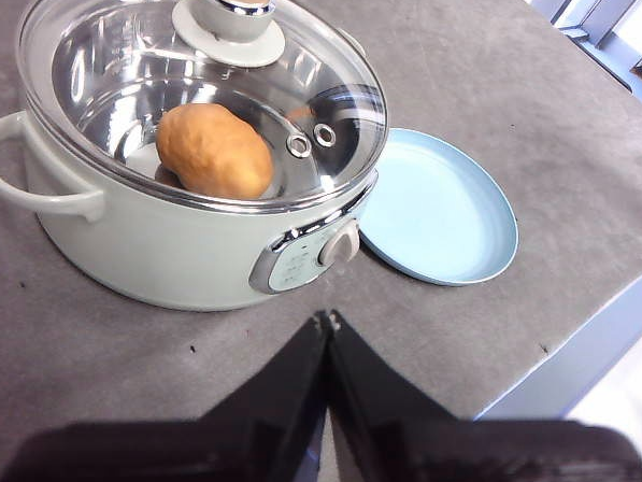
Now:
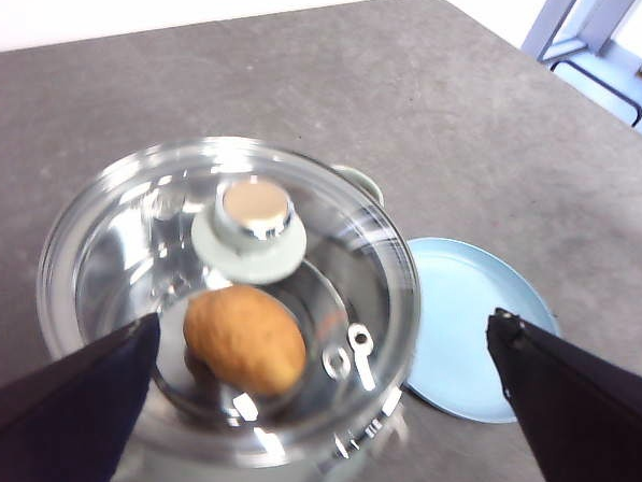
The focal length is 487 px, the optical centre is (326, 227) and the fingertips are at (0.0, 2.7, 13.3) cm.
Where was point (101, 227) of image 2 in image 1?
[90, 18]
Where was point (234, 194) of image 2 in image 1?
out of view
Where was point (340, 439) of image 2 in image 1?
[295, 224]
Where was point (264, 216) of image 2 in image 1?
[245, 1]
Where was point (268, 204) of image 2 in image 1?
out of view
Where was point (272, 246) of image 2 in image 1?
[250, 40]
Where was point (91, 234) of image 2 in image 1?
[79, 18]
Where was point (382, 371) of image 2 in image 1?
[345, 177]
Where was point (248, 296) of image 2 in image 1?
[222, 111]
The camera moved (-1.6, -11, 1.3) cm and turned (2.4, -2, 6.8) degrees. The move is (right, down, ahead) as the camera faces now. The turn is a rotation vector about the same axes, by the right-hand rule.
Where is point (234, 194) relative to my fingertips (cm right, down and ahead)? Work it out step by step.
Match in image 1: out of view, so can't triangulate
Depth by eye: about 28.9 cm
Right of the camera = (x - centre x) * depth / focal length = (234 - 326) * 28.9 / 487 = -5.5 cm
Down from the camera = (y - centre y) * depth / focal length = (194 - 227) * 28.9 / 487 = -2.0 cm
From the fingertips = (right, down, depth) - fingertips = (-5.5, -2.0, 28.9) - (0.0, 2.7, 13.3) = (-5.5, -4.7, 15.6) cm
Between the fingers? no
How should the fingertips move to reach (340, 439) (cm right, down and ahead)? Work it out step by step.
Match in image 1: (295, 224)
Lens distortion: small
With the camera's turn undone = (295, 224) rotated by (-2.4, 2, -6.8) degrees = (313, 247)
Shift in y = 247 - 439 = -192 px
Pixels from centre = 247 - 227 = 20 px
Depth = (focal length * move down - pixels from centre * move ahead) / shift = (487 * (-11) - 20 * 1.3) / (-192) = (-5357 - 26) / (-192) = -5383 / (-192) = 28.0 cm
Right of the camera = (x - centre x) * depth / focal length = (340 - 326) * 28.0 / 487 = 0.8 cm
Down from the camera = (y - centre y) * depth / focal length = (439 - 227) * 28.0 / 487 = 12.2 cm
From the fingertips = (right, down, depth) - fingertips = (0.8, 12.2, 28.0) - (0.0, 2.7, 13.3) = (0.8, 9.5, 14.7) cm
Between the fingers? no
